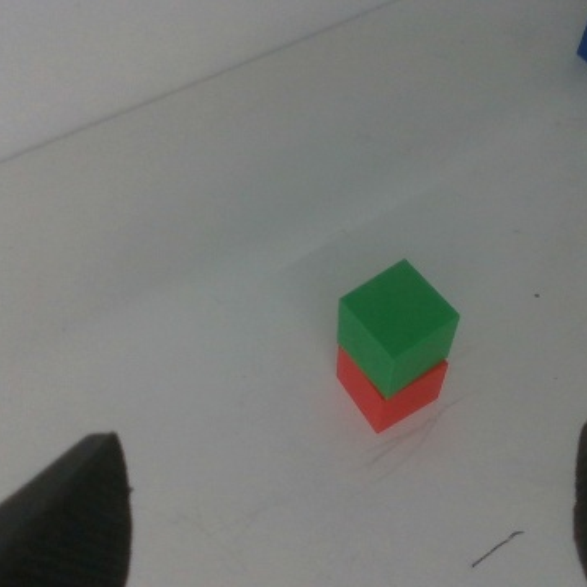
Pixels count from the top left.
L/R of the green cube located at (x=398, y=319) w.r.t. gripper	Right.
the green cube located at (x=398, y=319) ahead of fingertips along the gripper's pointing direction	27.5 cm.
